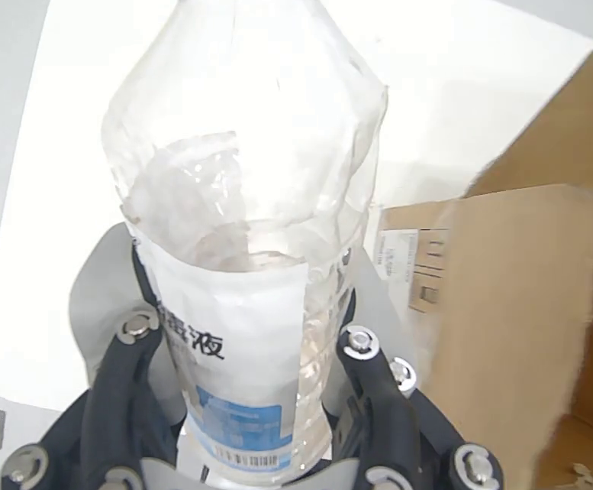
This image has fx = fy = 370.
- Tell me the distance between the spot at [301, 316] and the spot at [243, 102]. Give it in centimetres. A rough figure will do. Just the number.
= 5
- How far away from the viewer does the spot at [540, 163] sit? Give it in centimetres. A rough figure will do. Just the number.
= 24
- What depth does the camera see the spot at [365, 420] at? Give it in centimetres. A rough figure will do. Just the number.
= 8
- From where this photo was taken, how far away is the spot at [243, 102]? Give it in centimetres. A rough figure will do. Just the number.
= 6
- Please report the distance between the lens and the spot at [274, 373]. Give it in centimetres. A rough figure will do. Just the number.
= 9
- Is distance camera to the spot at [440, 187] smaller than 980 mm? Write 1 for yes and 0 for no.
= 1
